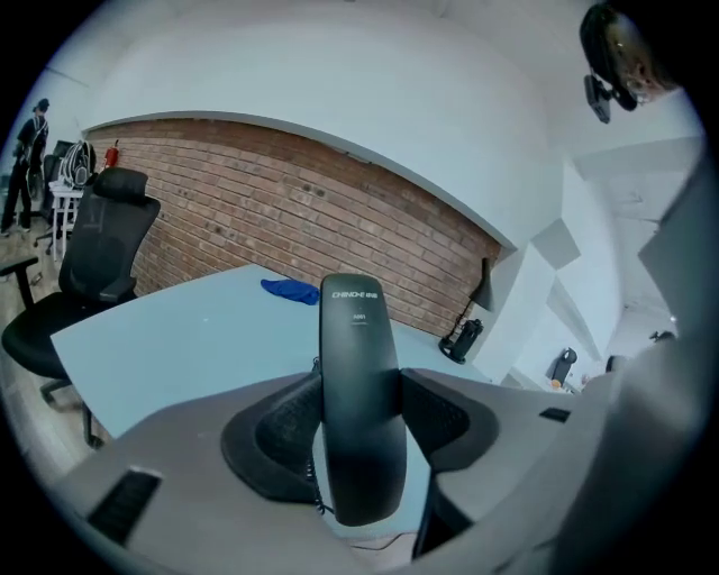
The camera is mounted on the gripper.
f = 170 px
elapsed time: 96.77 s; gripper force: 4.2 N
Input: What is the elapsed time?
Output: 96.77 s
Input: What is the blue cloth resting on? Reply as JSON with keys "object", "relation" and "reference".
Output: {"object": "blue cloth", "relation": "on", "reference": "table"}
Input: What distance separates the handset at (356, 370) from the camera? (in meters) Leave out the unit.
Output: 0.089
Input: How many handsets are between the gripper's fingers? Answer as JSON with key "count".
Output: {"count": 1}
Input: i need the depth for the spot at pixel (285, 219)
(in meters) Leave out the unit.
Output: 0.733
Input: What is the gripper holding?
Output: It is holding a dark telephone handset.
